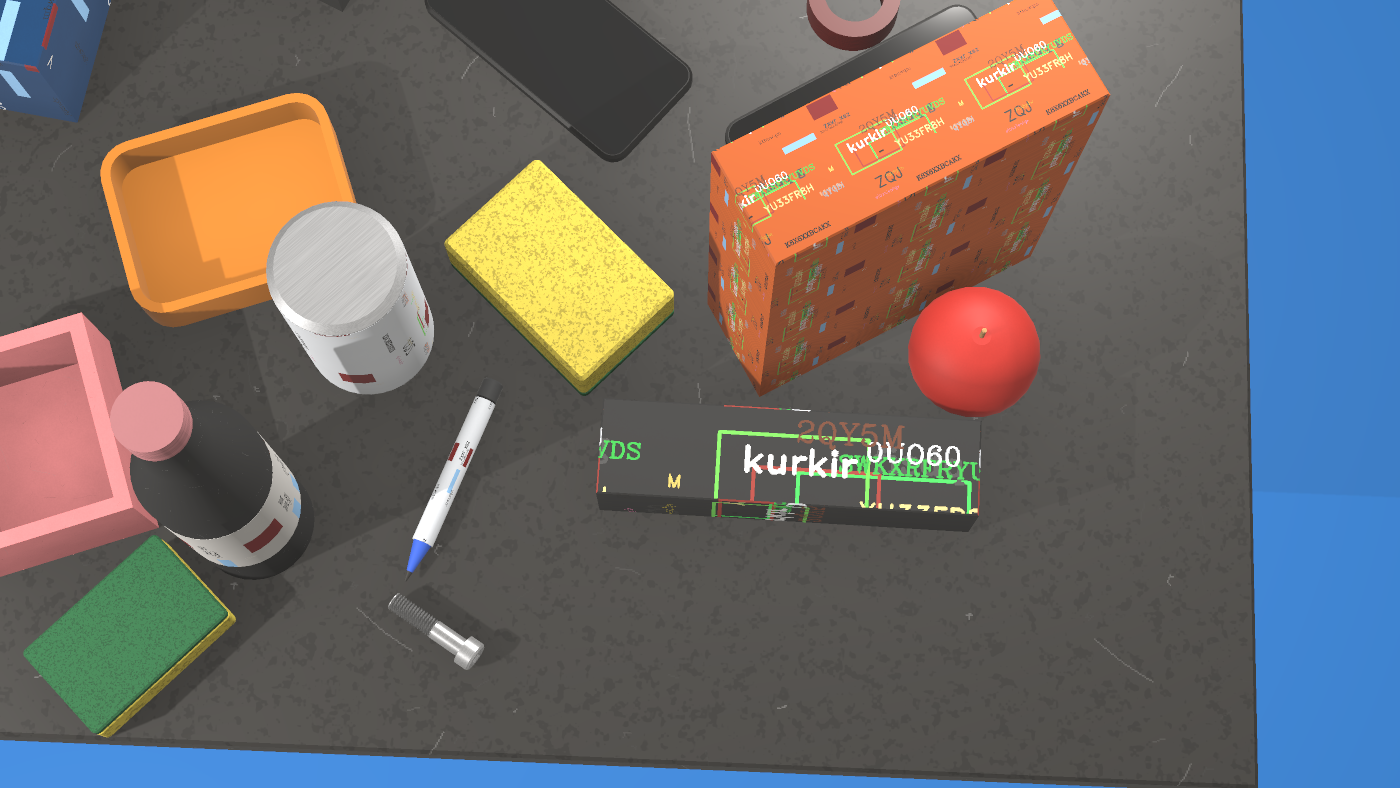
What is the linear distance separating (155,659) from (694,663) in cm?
26.6

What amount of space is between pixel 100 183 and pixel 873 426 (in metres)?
0.431

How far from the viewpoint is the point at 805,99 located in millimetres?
1169

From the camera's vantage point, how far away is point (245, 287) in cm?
112.2

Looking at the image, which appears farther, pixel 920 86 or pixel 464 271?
pixel 464 271

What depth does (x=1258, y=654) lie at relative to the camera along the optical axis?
1.845 metres

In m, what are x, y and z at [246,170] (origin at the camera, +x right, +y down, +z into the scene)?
(-0.241, -0.119, 1.163)

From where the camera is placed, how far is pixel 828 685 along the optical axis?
110.1cm

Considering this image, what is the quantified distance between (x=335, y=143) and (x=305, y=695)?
0.934ft

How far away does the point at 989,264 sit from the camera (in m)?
1.123

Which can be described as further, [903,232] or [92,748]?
[92,748]

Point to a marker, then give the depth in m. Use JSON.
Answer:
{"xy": [453, 471], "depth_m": 1.116}

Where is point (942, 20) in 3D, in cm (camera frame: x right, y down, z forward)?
(13.0, -20.1, 118.0)

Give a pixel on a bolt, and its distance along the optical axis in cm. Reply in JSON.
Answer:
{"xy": [438, 632], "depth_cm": 109.4}

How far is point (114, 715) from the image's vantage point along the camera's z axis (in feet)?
3.514

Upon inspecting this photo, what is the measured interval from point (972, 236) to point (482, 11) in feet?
1.017

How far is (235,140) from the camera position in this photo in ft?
3.830

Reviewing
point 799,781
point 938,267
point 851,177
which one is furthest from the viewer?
point 799,781

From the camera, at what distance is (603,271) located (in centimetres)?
111.7
